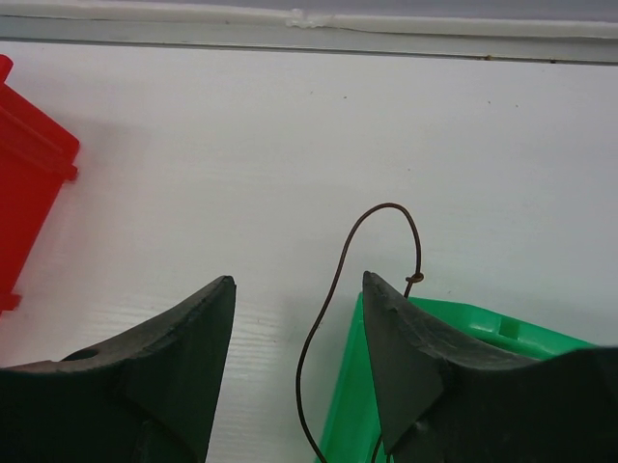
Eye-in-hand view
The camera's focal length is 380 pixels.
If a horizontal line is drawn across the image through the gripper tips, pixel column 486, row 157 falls above it.
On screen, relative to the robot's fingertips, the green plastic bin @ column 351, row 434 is lower.
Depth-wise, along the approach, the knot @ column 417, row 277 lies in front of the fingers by 4.5 centimeters.
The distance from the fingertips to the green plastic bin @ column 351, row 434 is 7.7 centimeters.
